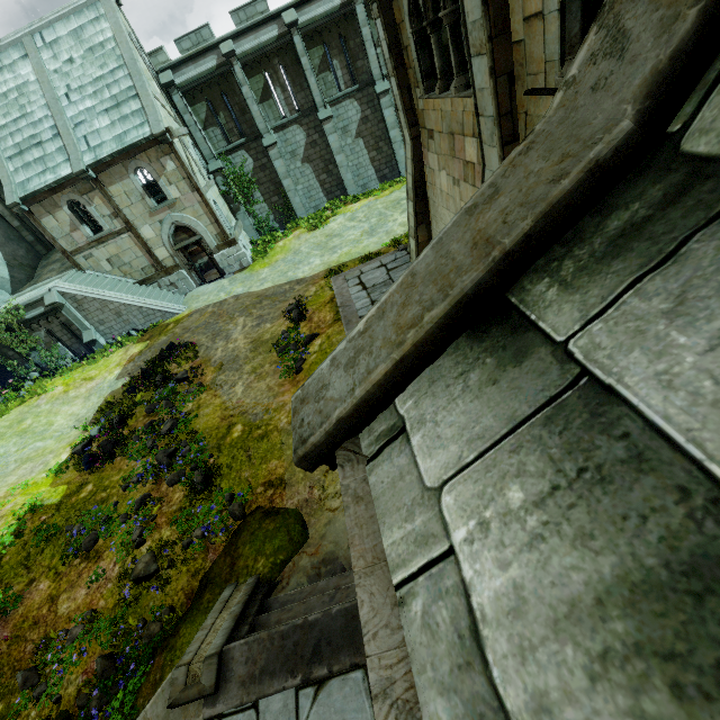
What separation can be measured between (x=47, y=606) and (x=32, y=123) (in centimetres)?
2171

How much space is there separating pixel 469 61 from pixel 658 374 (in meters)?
6.05

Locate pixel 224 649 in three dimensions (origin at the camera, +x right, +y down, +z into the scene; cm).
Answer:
(-195, 417, 518)

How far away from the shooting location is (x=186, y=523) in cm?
867

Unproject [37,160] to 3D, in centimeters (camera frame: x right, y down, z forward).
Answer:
(-1592, -986, 1778)

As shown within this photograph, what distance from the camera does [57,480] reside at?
11.8 meters

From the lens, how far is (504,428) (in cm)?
139

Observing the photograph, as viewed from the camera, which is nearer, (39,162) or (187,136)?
(39,162)

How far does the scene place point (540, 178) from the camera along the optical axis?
1583mm

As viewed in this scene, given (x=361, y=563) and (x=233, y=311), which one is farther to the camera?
(x=233, y=311)

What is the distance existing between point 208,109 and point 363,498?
26.1m

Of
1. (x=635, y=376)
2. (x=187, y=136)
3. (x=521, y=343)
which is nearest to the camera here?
(x=635, y=376)

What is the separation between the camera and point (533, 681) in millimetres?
962

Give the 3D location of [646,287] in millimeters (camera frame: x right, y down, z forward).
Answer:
(965, -245, 1214)

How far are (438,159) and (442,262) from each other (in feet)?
27.0

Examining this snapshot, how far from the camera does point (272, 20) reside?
19281 millimetres

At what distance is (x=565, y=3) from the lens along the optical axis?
3811 millimetres

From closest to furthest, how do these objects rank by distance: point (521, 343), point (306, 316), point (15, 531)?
point (521, 343)
point (15, 531)
point (306, 316)

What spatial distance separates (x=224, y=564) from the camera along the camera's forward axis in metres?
7.35

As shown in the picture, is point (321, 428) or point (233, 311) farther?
point (233, 311)

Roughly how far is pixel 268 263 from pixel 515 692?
21.9 meters

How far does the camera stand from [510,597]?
3.60 feet

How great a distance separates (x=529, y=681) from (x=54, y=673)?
33.2 feet
